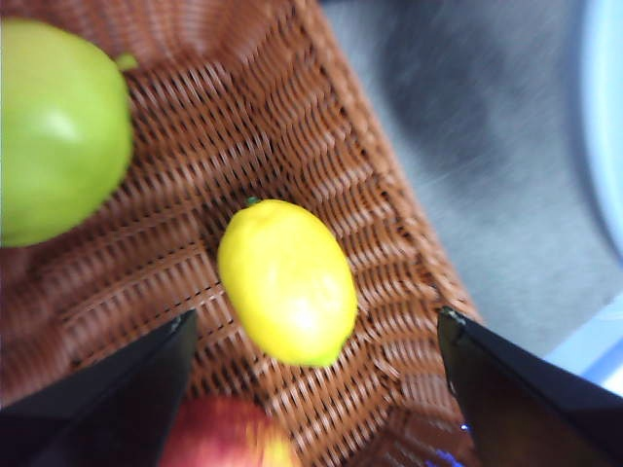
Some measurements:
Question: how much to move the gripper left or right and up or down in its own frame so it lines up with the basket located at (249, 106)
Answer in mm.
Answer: left 39 millimetres / up 52 millimetres

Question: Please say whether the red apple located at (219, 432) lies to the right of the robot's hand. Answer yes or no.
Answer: no

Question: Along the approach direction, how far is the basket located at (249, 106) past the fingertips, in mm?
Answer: roughly 144 millimetres

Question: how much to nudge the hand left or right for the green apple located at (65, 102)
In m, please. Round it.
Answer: left 0.09 metres

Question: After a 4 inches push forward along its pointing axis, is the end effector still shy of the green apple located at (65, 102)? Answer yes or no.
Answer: no

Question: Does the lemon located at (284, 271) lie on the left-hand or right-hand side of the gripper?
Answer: left

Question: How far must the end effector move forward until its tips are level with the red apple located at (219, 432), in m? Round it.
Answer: roughly 0.01 metres

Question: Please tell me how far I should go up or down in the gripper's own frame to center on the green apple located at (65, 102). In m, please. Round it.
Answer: up 0.06 metres

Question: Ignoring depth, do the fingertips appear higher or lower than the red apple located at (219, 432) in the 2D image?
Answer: higher

